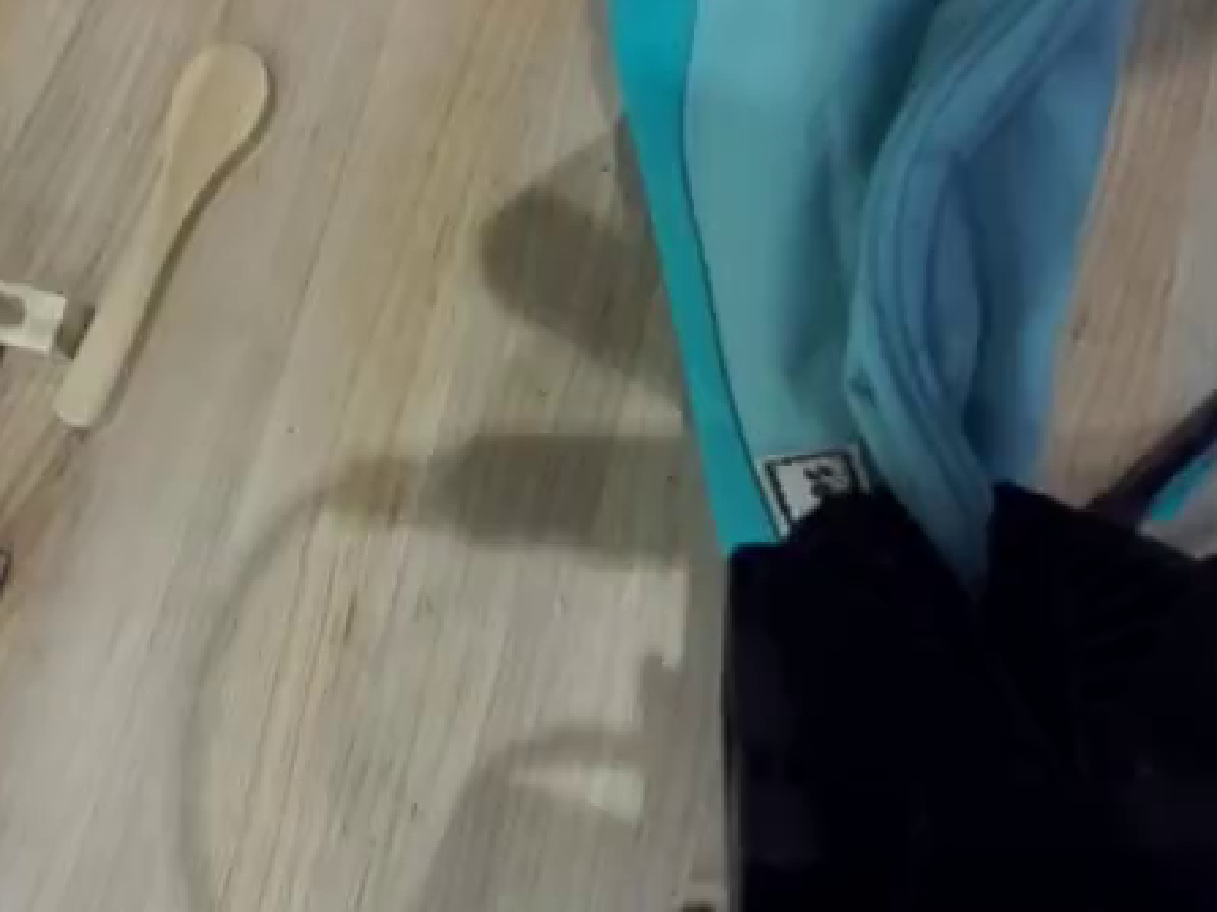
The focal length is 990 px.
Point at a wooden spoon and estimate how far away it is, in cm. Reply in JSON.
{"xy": [216, 112], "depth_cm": 27.2}
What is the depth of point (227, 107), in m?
0.272
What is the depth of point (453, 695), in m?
0.254
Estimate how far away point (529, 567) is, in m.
0.259
